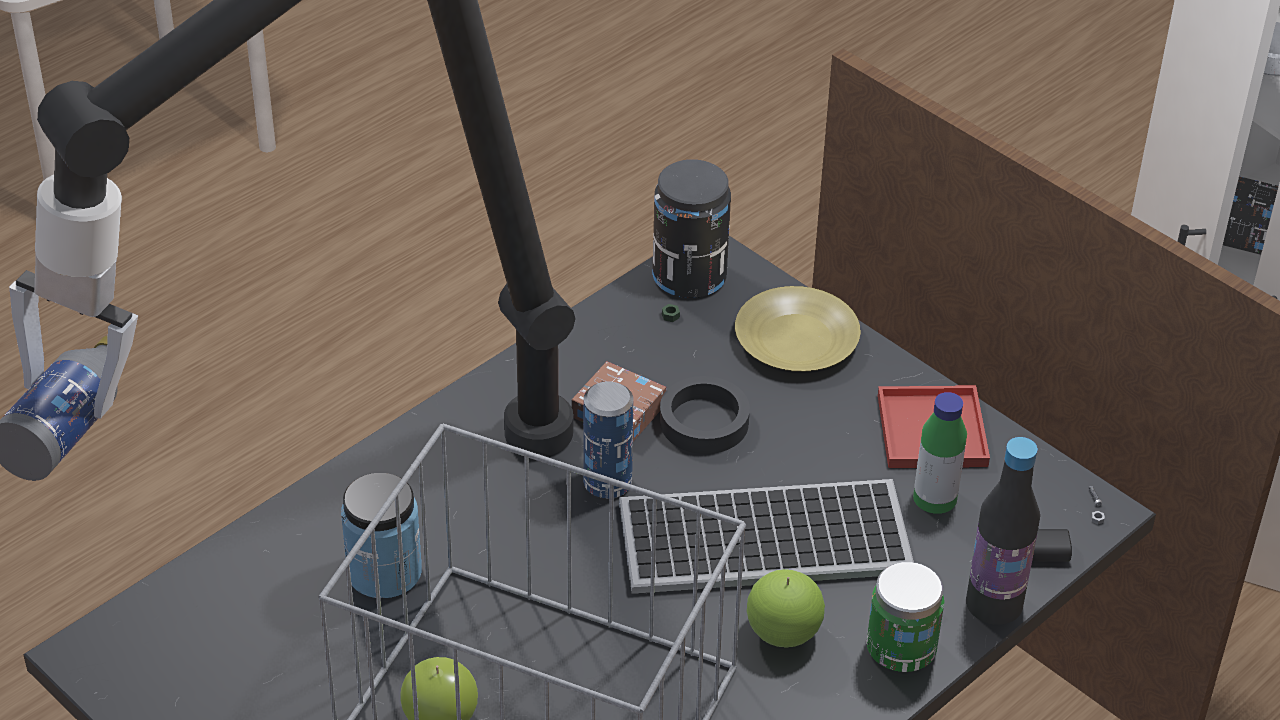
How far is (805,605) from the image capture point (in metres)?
2.42

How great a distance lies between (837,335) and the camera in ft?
9.17

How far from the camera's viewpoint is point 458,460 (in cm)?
264.8

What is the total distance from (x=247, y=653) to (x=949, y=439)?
76.4 centimetres

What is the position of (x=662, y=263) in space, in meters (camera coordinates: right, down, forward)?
(0.027, -0.114, 2.826)

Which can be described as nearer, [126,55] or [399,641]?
[399,641]

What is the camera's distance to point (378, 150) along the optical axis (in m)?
4.09

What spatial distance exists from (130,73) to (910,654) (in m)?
0.96

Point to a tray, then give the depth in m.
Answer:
(911,416), 2.706 m

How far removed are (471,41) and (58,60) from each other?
221.5cm

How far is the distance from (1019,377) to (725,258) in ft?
1.47

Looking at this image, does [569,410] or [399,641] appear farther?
[569,410]

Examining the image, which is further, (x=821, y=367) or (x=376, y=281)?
(x=376, y=281)

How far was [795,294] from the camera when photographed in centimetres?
283.5

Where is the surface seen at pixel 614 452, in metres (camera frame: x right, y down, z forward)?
(-0.027, 0.099, 2.556)

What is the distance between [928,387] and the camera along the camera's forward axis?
2.72 meters

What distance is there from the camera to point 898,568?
7.914ft

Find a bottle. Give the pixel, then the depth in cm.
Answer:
(52, 414), 220.6 cm

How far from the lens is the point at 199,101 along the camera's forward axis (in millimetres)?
4178
